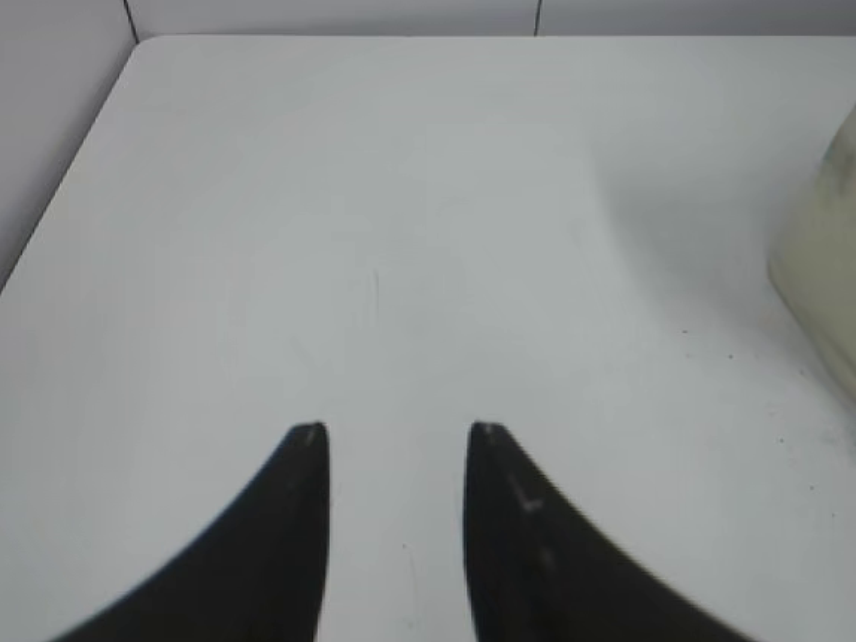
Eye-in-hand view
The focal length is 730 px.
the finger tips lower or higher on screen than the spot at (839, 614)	higher
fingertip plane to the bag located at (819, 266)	11 in
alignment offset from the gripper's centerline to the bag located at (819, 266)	right: 10 in, down: 3 in
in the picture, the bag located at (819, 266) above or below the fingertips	above
